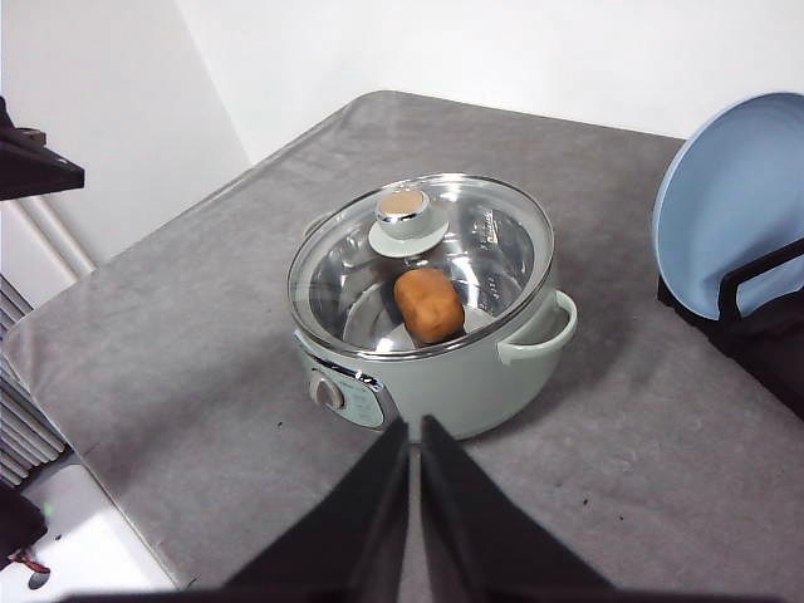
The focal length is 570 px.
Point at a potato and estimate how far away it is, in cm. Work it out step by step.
Position in the image: (425, 295)
Edge pixels: (404, 316), (454, 291)
Span in the image = sqrt((454 - 404)^2 + (316 - 291)^2) = 56 px
Real span: about 5.3 cm
Distance = focal length * real span / span in the image = 570 * 5.3 / 56 = 53.9 cm
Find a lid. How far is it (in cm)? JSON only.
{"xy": [475, 229], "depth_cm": 57.1}
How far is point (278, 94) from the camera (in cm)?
137.3
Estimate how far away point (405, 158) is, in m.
0.907
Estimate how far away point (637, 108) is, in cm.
79.6
